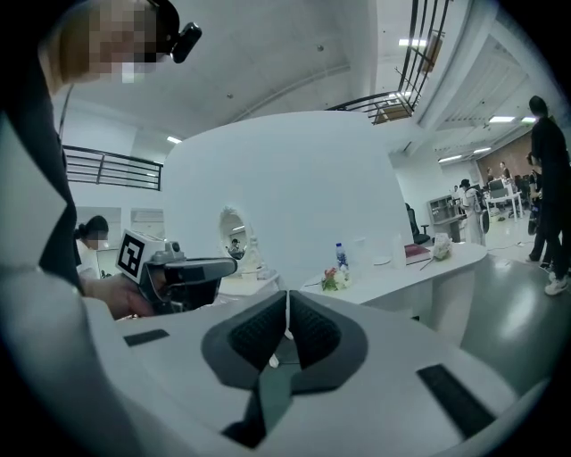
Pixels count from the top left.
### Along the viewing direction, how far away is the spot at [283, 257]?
Looks like 1.307 meters.

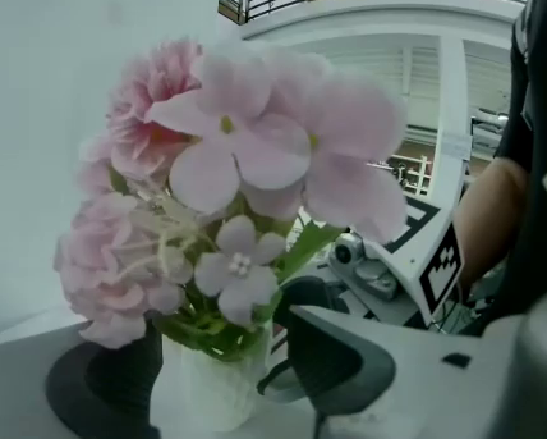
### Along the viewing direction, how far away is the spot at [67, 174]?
Looks like 0.184 meters.

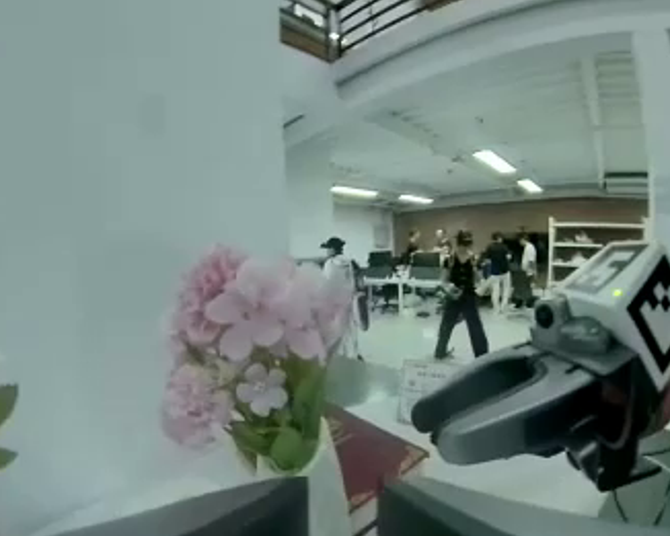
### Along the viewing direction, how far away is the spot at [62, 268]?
Looks like 0.335 meters.

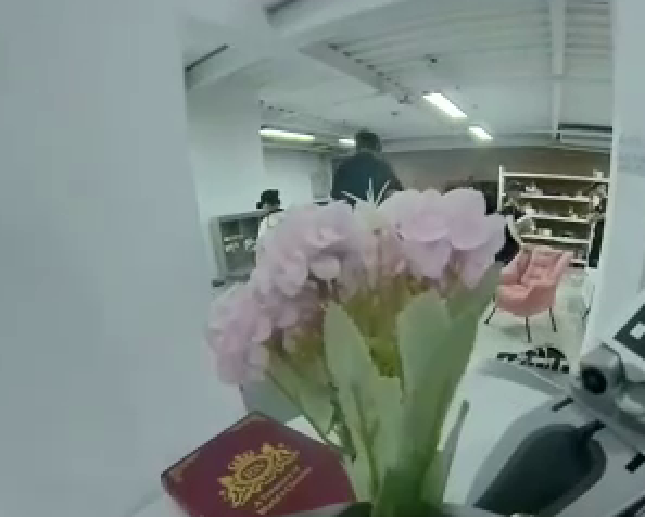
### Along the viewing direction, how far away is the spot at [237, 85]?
Looks like 3.843 meters.

